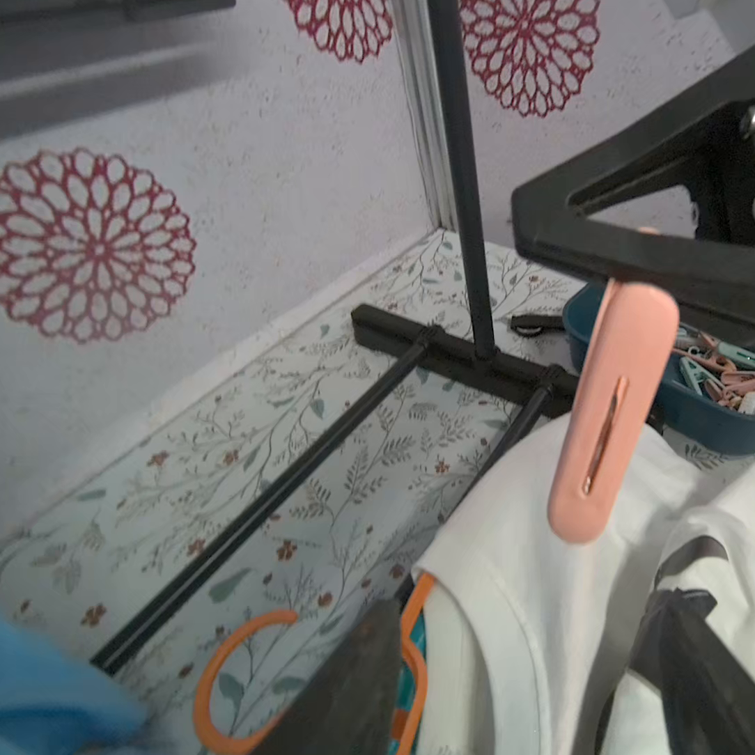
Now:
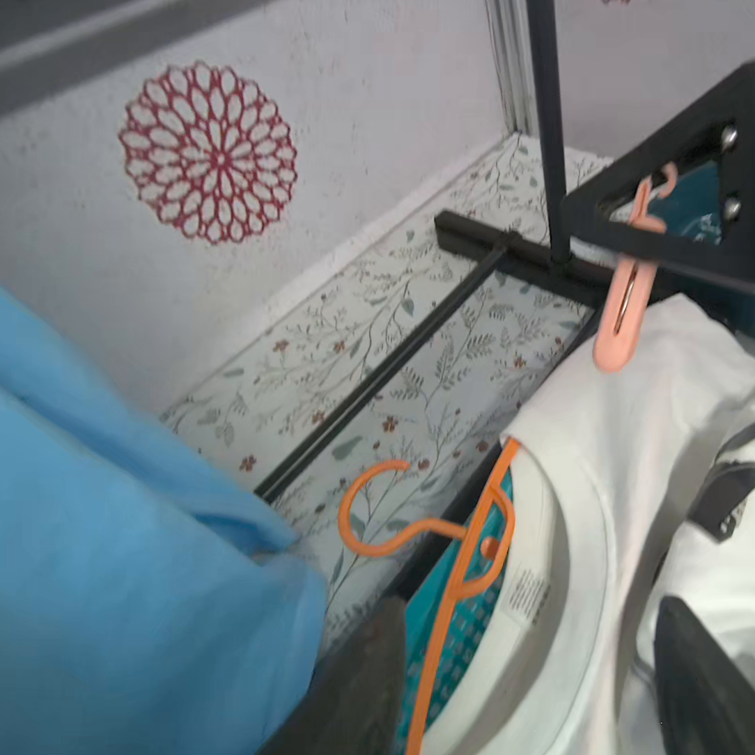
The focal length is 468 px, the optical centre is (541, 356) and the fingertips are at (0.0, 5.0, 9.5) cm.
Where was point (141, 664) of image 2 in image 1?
out of view
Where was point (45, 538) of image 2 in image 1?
out of view
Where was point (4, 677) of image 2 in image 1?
out of view
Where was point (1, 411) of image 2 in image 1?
out of view
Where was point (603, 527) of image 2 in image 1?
[534, 682]
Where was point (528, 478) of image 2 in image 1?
[444, 623]
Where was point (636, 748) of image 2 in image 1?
out of view
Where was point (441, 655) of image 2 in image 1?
out of view
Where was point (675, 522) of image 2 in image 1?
[617, 669]
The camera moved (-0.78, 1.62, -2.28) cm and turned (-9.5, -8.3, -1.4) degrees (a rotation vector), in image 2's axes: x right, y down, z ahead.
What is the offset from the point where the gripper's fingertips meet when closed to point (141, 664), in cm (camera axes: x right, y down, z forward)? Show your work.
Match in image 1: out of view, so can't triangulate
Depth: about 23.7 cm
Right of the camera: about -20.2 cm
Down from the camera: about 14.7 cm
From the fingertips = (right, down, depth) - fingertips = (-20.2, 14.7, 23.7) - (0.0, 5.0, 9.5) = (-20.2, 9.7, 14.2) cm
Between the fingers? no
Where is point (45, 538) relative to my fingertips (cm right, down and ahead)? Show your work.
Match in image 1: out of view, so can't triangulate
Depth: about 21.3 cm
Right of the camera: about -22.6 cm
Down from the camera: about 7.8 cm
From the fingertips = (right, down, depth) - fingertips = (-22.6, 7.8, 21.3) - (0.0, 5.0, 9.5) = (-22.6, 2.8, 11.8) cm
Between the fingers? no
